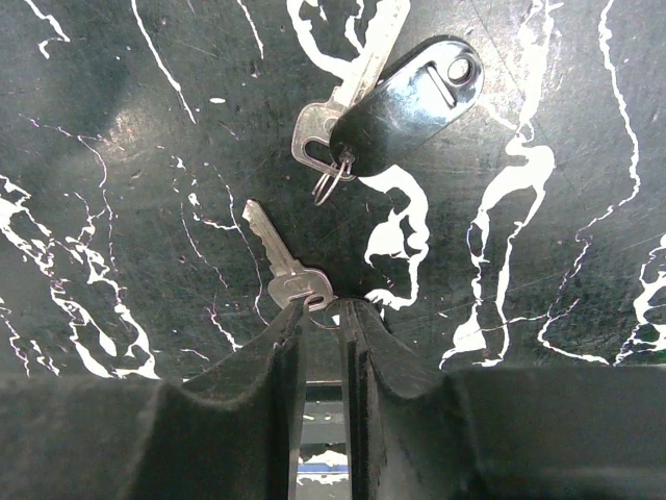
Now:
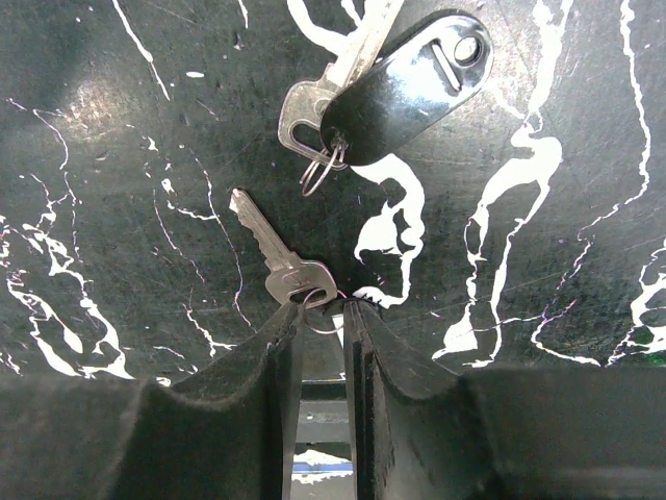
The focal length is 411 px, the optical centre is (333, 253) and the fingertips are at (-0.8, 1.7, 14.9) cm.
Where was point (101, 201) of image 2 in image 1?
[134, 215]
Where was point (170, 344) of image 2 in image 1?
[195, 346]
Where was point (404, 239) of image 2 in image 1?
[410, 243]
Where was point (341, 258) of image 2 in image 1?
[353, 263]
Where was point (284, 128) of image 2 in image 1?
[297, 144]
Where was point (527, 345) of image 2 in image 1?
[534, 344]
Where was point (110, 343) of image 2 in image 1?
[141, 346]
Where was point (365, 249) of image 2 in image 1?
[375, 254]
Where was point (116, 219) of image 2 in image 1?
[147, 230]
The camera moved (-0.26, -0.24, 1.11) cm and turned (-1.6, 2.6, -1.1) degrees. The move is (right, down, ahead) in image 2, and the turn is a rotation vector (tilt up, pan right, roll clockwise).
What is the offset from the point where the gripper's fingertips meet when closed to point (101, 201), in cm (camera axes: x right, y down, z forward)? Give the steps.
In image 1: (134, 215)
Lens distortion: small
With the camera's turn undone = (134, 215) rotated by (1.6, -2.6, 1.1) degrees = (111, 198)
Shift in x = 111 − 101 = 10 px
Pixels from centre = 111 − 333 = -222 px
Depth = (focal length × move right − pixels from centre × move ahead) / shift = (411 × (-0.26) − (-222) × 1.11) / 10 = (-106.86 − (-246.42)) / 10 = 139.56 / 10 = 14.0 cm
Right of the camera = (x − centre x) × depth / focal length = (101 − 333) × 14.0 / 411 = -7.9 cm
Down from the camera = (y − centre y) × depth / focal length = (201 − 253) × 14.0 / 411 = -1.8 cm
Offset = (right, down, depth) − fingertips = (-7.9, -1.8, 14.0) − (-0.8, 1.7, 14.9) = (-7.1, -3.5, -0.9) cm
Would the fingertips close on that exact spot? no
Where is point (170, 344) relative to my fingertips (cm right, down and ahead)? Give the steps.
In image 1: (195, 346)
Lens distortion: small
With the camera's turn undone = (195, 346) rotated by (1.6, -2.6, 1.1) degrees = (173, 333)
Shift in y = 333 − 344 = -11 px
Pixels from centre = 333 − 253 = 80 px
Depth = (focal length × move down − pixels from centre × move ahead) / shift = (411 × (-0.24) − 80 × 1.11) / (-11) = (-98.64 − 88.8) / (-11) = -187.44 / (-11) = 17.0 cm
Right of the camera = (x − centre x) × depth / focal length = (170 − 333) × 17.0 / 411 = -6.7 cm
Down from the camera = (y − centre y) × depth / focal length = (344 − 253) × 17.0 / 411 = 3.8 cm
Offset = (right, down, depth) − fingertips = (-6.7, 3.8, 17.0) − (-0.8, 1.7, 14.9) = (-5.9, 2.1, 2.1) cm
Would the fingertips close on that exact spot? no
